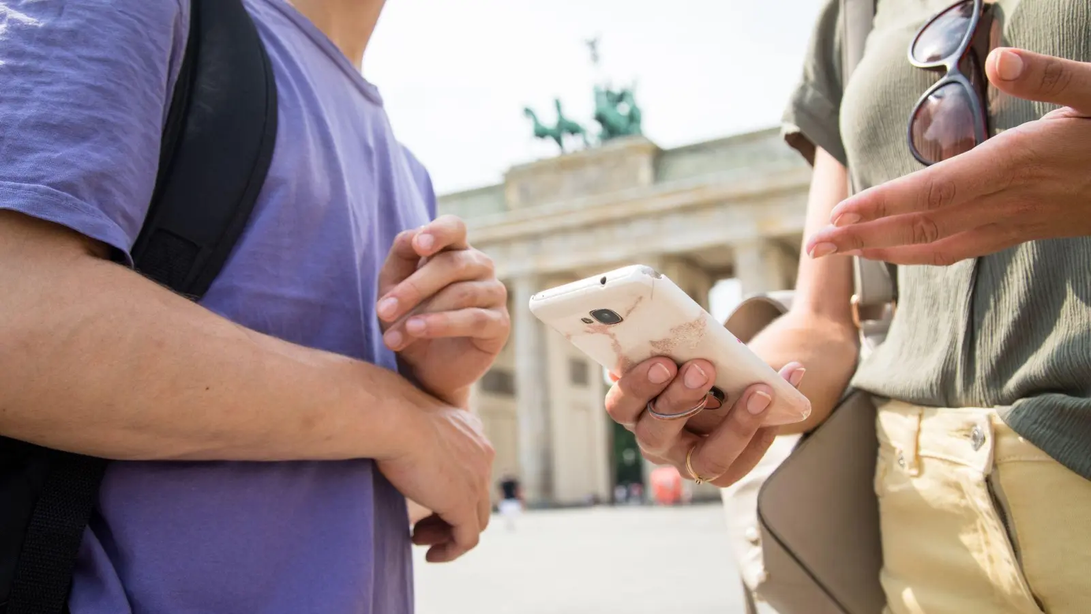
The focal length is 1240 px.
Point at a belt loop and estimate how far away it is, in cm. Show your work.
Pixel: (914, 445)
Opposite edges: (912, 475), (920, 408)
Size in the image = sqrt((920 - 912)^2 + (475 - 408)^2) = 67 px
Real size ≈ 4.1 cm
Depth = focal length * real size / size in the image = 1240 * 4.1 / 67 = 75.9 cm
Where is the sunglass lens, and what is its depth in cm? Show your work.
Pixel: (944, 123)
Opposite edges: (927, 162), (961, 84)
Size in the image = sqrt((961 - 927)^2 + (162 - 84)^2) = 85 px
Real size ≈ 4.8 cm
Depth = focal length * real size / size in the image = 1240 * 4.8 / 85 = 70.0 cm
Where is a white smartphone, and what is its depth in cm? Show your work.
Pixel: (659, 330)
Opposite edges: (539, 293), (810, 402)
Size in the image = sqrt((810 - 539)^2 + (402 - 293)^2) = 292 px
Real size ≈ 14.9 cm
Depth = focal length * real size / size in the image = 1240 * 14.9 / 292 = 63.3 cm
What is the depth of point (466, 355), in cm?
73.9
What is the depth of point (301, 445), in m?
0.622
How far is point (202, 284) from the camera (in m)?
0.632
